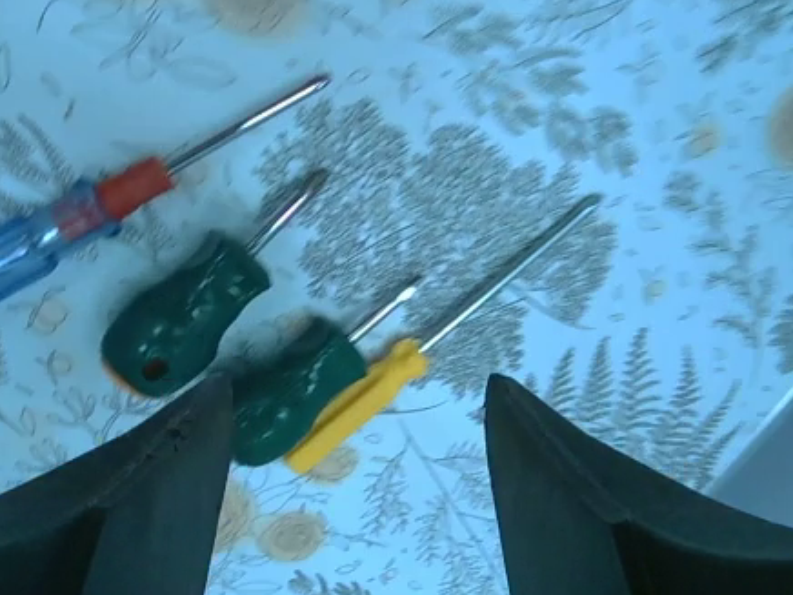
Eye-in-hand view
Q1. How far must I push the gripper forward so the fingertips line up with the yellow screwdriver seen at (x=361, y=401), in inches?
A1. The along-axis distance from the fingertips to the yellow screwdriver seen at (x=361, y=401) works out to 2.6 in.

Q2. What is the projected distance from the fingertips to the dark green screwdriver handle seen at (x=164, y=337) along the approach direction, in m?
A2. The gripper's remaining advance to be level with the dark green screwdriver handle seen at (x=164, y=337) is 0.054 m.

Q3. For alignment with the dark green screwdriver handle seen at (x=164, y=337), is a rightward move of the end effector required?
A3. no

